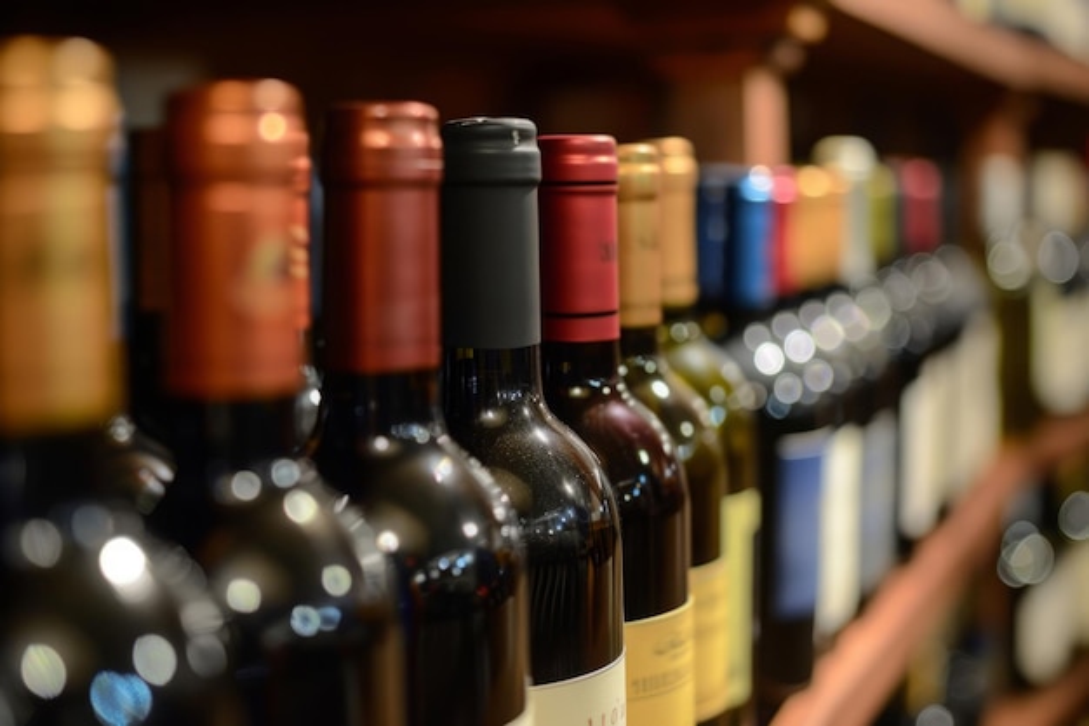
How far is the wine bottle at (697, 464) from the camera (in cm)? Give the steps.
Endpoints: (618, 152), (726, 674)
Actual span ≈ 29.5 cm
Span in pixels = √((726 − 618)² + (674 − 152)²) = 533 px
Focal length ≈ 1280 px
Distance = focal length × actual span / span in pixels = 1280 × 29.5 / 533 = 70.8 cm
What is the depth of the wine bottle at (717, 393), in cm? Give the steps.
Endpoints: (655, 138), (750, 688)
Actual span ≈ 35.0 cm
Span in pixels = √((750 − 655)² + (688 − 138)²) = 558 px
Distance = focal length × actual span / span in pixels = 1280 × 35.0 / 558 = 80.3 cm
